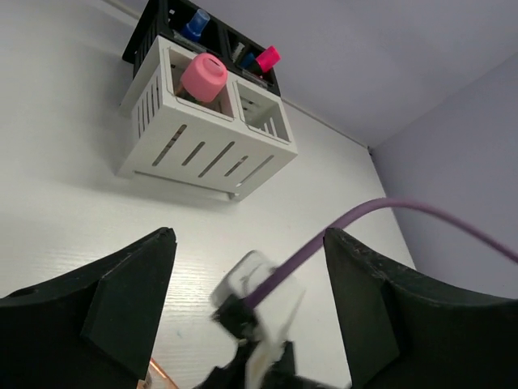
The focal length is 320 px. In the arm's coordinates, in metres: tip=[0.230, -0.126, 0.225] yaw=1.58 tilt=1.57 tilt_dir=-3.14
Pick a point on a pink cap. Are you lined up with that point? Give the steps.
Pink cap: pixel (203, 77)
Where the gripper would land, going straight down: (103, 339)
Offset right in the image ≈ -0.011 m (as if seen from straight overhead; perspective puts the point's pixel right of the landing spot)
Offset up in the image ≈ 0.223 m
Image right, in the arm's axes = (cos(yaw), sin(yaw)) = (cos(1.58), sin(1.58)) = (-0.009, 1.000)
Image up, in the arm's axes = (-sin(yaw), cos(yaw)) = (-1.000, -0.009)
Move = offset right * image right + offset up * image up = -0.011 * (-0.009, 1.000) + 0.223 * (-1.000, -0.009) = (-0.223, -0.013) m
Goal = tip + move = (0.230, -0.126) + (-0.223, -0.013) = (0.007, -0.139) m
Distance to move = sqrt((-0.223)^2 + (-0.013)^2) = 0.223 m
Lined up (within 0.02 m)? 0.223 >= 0.02, so no
